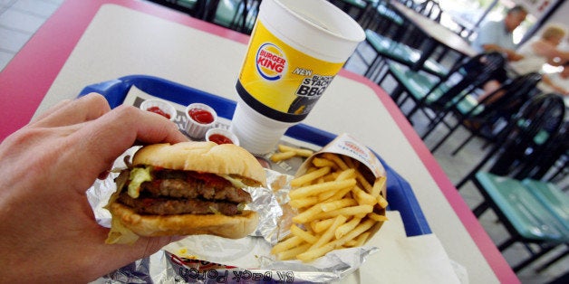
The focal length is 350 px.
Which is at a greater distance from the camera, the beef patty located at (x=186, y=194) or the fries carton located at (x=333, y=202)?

Probably the fries carton.

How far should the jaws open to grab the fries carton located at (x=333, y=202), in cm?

That'd be about 8.8 cm.

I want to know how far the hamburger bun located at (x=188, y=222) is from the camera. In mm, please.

About 225 mm from the camera.

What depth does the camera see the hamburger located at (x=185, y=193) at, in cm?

Depth: 23.7 cm.

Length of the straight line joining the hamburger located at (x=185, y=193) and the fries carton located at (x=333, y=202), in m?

Close to 0.133 m.

